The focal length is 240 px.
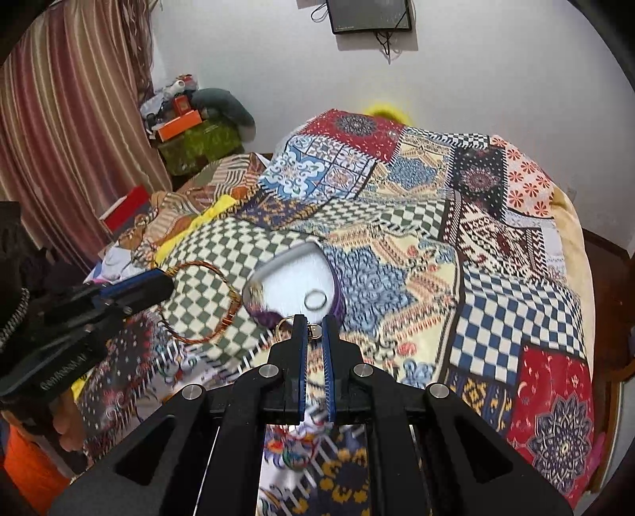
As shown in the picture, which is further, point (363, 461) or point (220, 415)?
point (363, 461)

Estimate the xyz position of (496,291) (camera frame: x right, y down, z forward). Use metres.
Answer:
(0.201, 0.031, 0.207)

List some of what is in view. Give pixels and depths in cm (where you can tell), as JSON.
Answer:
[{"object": "silver ring", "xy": [315, 298]}, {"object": "heart-shaped purple jewelry box", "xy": [295, 284], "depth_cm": 24.9}, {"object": "patchwork bedspread", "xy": [495, 286], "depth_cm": 21.5}]

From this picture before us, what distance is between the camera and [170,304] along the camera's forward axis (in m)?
0.28

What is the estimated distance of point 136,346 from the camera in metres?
0.24

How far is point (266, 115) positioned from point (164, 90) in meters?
0.79

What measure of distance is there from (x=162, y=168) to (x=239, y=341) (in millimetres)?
1794

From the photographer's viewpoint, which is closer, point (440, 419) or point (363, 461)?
point (440, 419)

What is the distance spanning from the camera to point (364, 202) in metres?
0.42

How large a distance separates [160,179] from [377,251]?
5.991 feet

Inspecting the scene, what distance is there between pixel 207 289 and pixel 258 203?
209 millimetres

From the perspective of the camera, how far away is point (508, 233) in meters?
0.34

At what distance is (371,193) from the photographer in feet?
1.49

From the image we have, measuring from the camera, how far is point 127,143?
124.3cm

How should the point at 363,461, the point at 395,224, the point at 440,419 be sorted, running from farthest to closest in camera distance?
1. the point at 395,224
2. the point at 363,461
3. the point at 440,419

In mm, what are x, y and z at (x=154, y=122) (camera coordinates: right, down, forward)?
(-1091, -986, 1261)

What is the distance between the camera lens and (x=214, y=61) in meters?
1.18

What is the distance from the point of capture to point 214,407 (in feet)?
0.21
